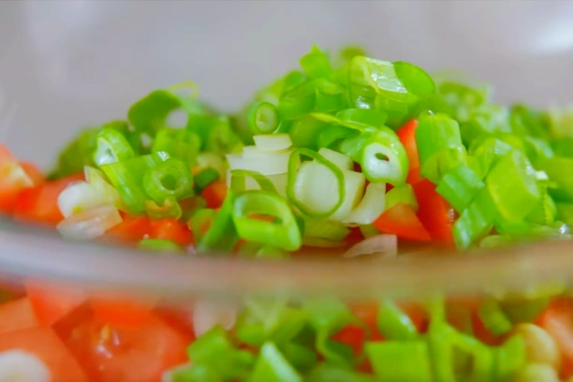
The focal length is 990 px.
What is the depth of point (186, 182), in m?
0.185
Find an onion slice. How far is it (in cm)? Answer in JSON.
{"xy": [89, 223], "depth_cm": 17.1}
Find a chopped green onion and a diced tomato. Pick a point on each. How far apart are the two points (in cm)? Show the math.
Chopped green onion: pixel (160, 110), depth ≈ 21.7 cm
Diced tomato: pixel (42, 201), depth ≈ 18.7 cm
Offset across the image ≈ 2.7 cm
Depth offset = 21.7 − 18.7 = 3.0 cm
Total distance = √(offset across the image² + depth offset²) = √(2.7² + 3.0²) = 4.0 cm
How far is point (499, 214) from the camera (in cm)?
16.0
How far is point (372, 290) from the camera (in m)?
0.129
